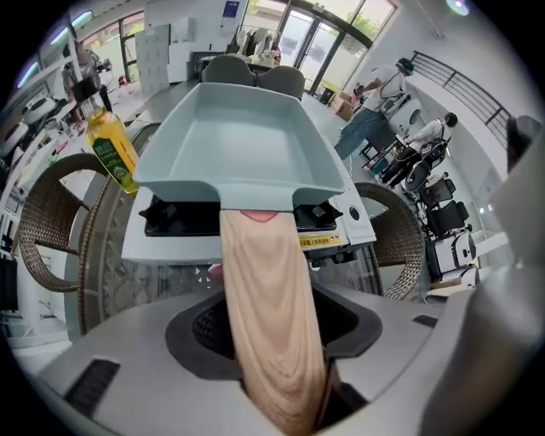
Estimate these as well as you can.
how far is it the spot at column 363, row 162 to the spot at column 324, row 250
Give it in m.
Answer: Around 2.655 m
how far is it the spot at column 389, row 176 to the spot at column 325, row 255
Give it in m.
Answer: Around 2.613 m
how far is it the spot at column 338, row 202 to the spot at column 343, row 233
Give it in m.
Answer: Around 0.050 m
The spot at column 338, row 202 is less than 0.11 m from camera, true? (yes/no)
Answer: No
Of the spot at column 324, row 250 and the spot at column 386, row 168, which one is farther from the camera?
Answer: The spot at column 386, row 168
Find the depth of the spot at column 343, row 233. Give it in m.
Answer: Around 0.165 m
Could you check if the spot at column 325, row 255 is closer to the camera than 0.07 m? (yes/no)
Answer: No
